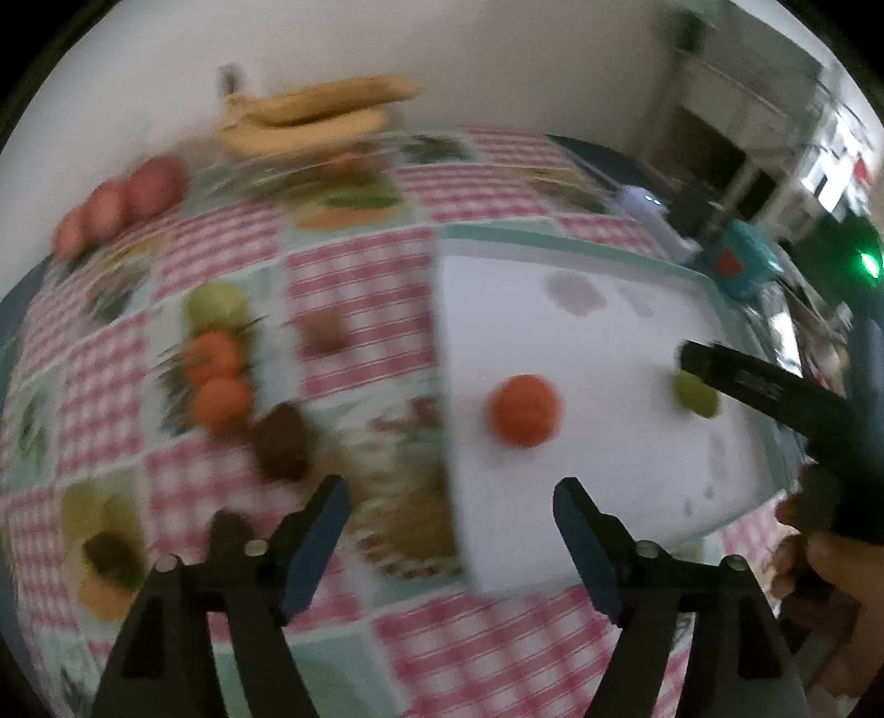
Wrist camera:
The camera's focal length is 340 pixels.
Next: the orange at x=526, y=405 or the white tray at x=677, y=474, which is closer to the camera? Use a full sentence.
Between the orange at x=526, y=405 and the white tray at x=677, y=474, the lens is nearest to the orange.
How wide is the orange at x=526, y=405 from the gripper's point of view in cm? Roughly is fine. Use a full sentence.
To fit around the orange at x=526, y=405, the fingers should spread 4 cm.
